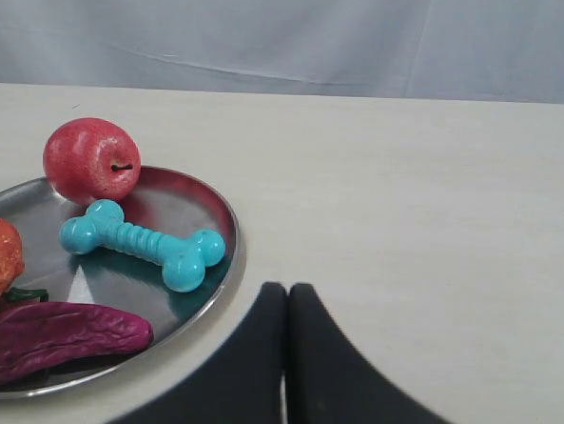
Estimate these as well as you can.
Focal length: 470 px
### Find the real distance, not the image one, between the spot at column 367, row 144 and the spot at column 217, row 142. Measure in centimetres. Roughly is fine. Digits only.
18

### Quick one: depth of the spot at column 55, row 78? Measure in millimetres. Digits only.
1026

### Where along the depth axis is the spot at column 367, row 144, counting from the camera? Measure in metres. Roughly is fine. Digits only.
0.55

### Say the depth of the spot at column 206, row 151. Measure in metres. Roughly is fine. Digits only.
0.54

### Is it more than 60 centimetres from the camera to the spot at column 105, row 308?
No

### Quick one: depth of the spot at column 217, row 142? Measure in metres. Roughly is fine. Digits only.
0.56

